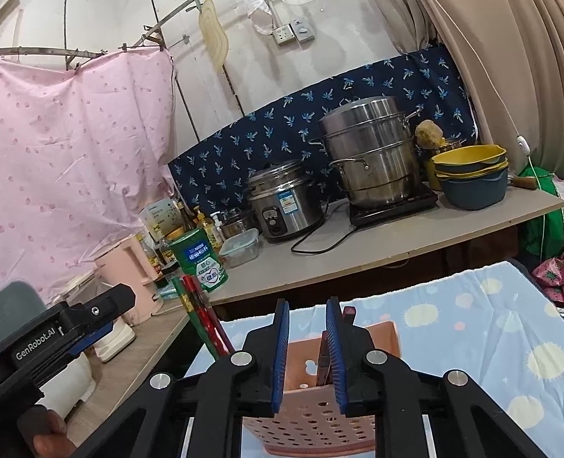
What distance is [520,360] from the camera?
0.20 metres

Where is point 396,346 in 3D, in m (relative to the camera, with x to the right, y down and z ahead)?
(0.106, 0.109, 0.215)

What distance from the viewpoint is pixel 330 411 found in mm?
194

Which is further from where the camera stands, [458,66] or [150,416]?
[458,66]

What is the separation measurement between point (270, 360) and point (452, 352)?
33.9 cm

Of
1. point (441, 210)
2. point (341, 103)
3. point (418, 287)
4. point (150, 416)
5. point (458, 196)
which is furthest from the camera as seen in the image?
point (341, 103)

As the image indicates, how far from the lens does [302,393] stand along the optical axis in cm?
18.5

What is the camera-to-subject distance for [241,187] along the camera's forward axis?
1.27 meters

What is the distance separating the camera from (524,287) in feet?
1.00

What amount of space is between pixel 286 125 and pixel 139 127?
69.2cm

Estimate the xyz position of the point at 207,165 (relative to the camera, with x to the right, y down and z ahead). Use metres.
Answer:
(-0.369, -0.314, 1.255)

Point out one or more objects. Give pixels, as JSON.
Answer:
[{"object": "dark reddish stick-shaped utensil", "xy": [326, 357]}]

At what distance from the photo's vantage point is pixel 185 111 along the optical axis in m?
1.28

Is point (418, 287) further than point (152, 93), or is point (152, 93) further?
point (152, 93)

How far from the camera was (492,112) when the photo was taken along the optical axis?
2.349 ft

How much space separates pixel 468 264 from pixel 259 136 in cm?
96.6

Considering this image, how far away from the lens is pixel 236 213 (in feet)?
3.99

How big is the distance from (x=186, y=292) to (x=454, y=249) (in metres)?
0.70
